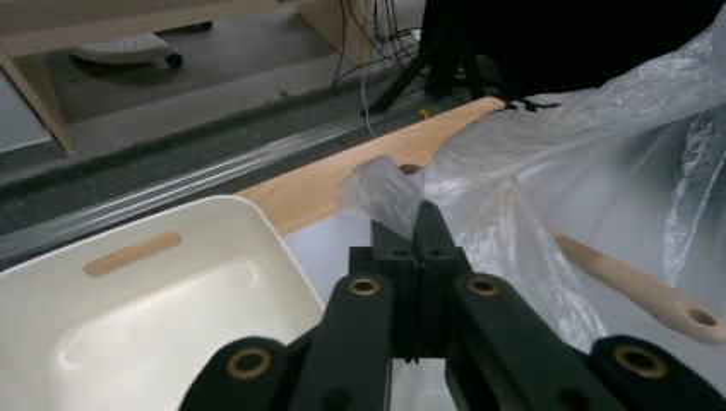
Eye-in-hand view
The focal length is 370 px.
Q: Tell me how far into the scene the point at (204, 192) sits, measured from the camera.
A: That's 118.9 centimetres.
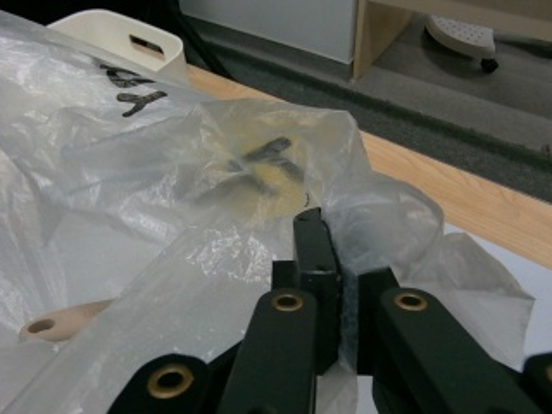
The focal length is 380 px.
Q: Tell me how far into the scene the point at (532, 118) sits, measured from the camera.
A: That's 133.6 centimetres.
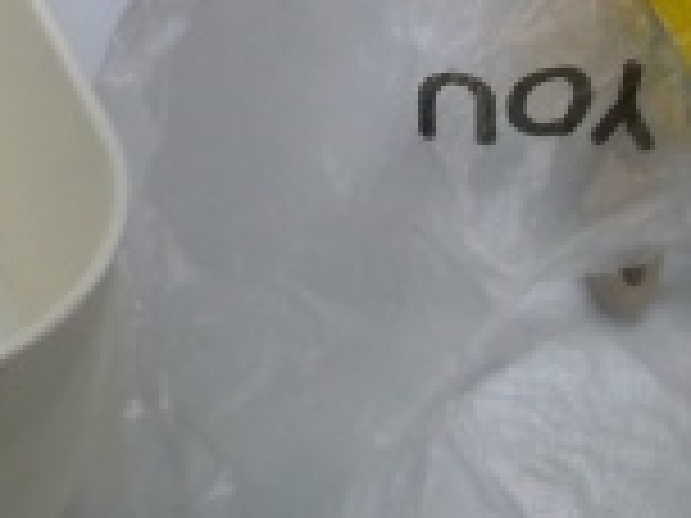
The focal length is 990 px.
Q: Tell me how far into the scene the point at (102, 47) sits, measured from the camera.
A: That's 31.7 centimetres.
